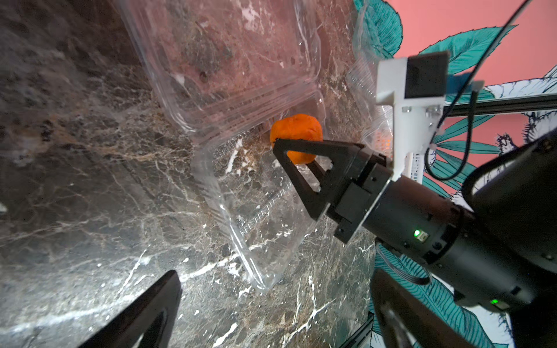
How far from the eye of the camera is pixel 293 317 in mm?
314

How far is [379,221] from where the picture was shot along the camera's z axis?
15.3 cm

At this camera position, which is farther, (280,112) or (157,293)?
(280,112)

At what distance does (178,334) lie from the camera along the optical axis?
0.578 ft

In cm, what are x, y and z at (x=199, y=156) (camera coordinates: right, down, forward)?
(-6.8, -1.1, 17.9)

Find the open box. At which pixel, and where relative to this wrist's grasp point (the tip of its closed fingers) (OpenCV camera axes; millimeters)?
(258, 229), offset (-18, 21, 148)

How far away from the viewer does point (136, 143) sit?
0.470ft

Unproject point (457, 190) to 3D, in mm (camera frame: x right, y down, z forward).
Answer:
(613, 67, 650)

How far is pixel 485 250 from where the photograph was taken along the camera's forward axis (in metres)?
0.125

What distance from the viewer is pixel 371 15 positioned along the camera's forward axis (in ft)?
1.532

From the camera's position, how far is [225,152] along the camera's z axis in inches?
7.89

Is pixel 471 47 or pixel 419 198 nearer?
pixel 419 198

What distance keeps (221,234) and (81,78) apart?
15.7 centimetres

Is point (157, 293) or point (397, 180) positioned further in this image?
point (397, 180)

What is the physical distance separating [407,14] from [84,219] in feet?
2.156

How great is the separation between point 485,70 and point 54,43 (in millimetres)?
854

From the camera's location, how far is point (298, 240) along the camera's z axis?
31.2cm

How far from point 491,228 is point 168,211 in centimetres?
23.0
